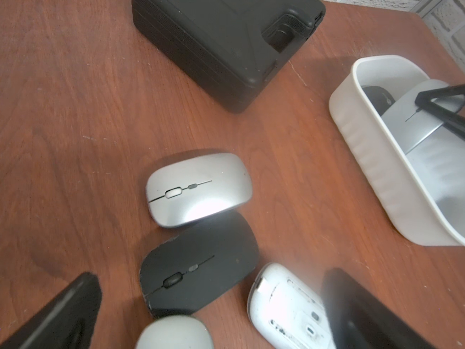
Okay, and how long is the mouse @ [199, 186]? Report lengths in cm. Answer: 10.7
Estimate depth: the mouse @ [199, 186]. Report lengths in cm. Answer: 22.9
